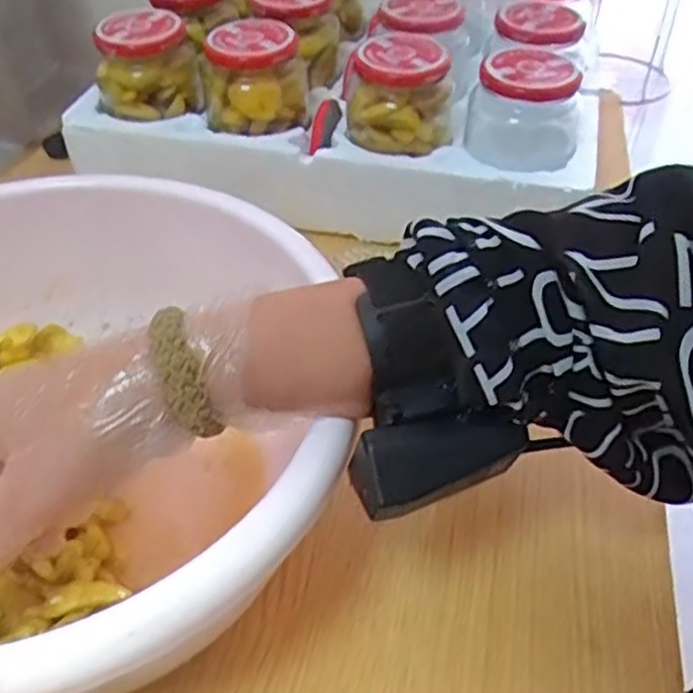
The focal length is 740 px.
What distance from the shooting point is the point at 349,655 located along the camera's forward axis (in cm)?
36.2

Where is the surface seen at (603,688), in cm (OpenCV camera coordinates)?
(12.4, 16.4, 35.4)

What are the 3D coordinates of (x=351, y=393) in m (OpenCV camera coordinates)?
(0.002, 0.019, 0.294)

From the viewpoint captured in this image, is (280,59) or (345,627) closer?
(345,627)

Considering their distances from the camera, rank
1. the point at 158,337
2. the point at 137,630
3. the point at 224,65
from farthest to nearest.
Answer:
1. the point at 224,65
2. the point at 158,337
3. the point at 137,630

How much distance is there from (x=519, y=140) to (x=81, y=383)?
40.6cm

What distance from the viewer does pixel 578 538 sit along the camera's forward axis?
400mm

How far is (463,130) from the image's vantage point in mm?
569

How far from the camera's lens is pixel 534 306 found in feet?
0.928

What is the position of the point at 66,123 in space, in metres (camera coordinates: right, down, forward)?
(-0.223, -0.178, 0.588)

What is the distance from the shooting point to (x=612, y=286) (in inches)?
11.08

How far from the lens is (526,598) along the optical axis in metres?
0.385

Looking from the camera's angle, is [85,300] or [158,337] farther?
[85,300]

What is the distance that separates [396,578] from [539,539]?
0.081 metres

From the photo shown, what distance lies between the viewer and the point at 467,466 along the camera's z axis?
0.958ft

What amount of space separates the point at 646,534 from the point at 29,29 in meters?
0.698

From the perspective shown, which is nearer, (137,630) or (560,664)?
(137,630)

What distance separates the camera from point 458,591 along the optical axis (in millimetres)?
387

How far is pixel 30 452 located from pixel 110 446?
0.029 m

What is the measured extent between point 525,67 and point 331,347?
332mm

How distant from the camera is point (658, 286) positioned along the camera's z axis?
280 millimetres

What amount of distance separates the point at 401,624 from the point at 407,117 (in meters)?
0.348

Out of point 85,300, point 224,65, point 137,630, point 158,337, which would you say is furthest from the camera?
point 224,65
